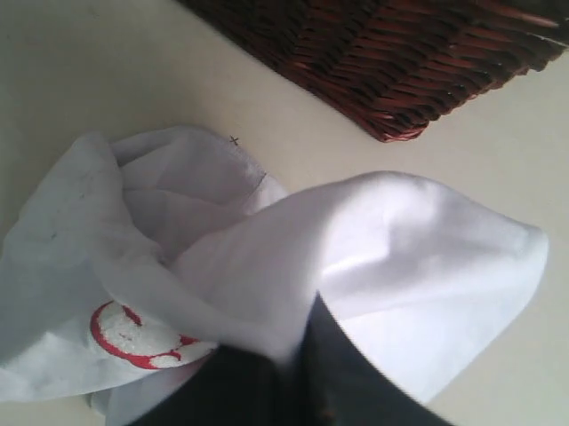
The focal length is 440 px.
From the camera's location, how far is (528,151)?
419mm

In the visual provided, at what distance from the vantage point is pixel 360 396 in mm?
68

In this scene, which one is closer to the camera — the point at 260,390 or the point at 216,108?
the point at 260,390

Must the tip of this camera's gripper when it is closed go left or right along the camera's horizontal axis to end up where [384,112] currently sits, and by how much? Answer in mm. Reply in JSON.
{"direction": "right", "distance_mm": 83}

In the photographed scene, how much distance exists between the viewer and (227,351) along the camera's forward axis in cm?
8.3

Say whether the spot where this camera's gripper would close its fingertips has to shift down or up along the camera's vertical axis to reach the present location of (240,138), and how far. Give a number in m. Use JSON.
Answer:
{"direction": "up", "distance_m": 0.083}

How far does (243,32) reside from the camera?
0.37 meters

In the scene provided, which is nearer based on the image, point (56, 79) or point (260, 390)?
point (260, 390)

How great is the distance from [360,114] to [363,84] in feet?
0.13

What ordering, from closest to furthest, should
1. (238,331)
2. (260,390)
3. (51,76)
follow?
(260,390)
(238,331)
(51,76)

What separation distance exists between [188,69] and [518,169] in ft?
1.04

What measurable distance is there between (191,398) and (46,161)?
13.68 inches

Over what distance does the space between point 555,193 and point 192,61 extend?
35.6cm

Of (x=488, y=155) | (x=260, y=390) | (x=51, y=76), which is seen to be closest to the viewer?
(x=260, y=390)

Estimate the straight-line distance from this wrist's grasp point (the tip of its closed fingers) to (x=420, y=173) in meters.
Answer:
0.31

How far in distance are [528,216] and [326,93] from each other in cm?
21.9

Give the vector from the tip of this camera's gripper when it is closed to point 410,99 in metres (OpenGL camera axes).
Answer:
(0.096, 0.104, -0.209)

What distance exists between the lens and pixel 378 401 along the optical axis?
2.63 inches

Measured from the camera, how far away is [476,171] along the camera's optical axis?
0.41 meters

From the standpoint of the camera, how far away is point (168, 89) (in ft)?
1.26

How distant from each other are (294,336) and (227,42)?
1.151 ft

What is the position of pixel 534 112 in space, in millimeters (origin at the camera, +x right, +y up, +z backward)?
(243, 81, -427)

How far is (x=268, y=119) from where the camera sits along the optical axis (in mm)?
390

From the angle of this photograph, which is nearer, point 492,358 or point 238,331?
point 238,331

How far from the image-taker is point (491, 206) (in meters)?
0.40

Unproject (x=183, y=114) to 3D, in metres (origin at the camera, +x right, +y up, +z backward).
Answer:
(-0.086, 0.070, -0.381)

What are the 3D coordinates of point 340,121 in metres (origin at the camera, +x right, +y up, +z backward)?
(0.052, 0.068, -0.399)
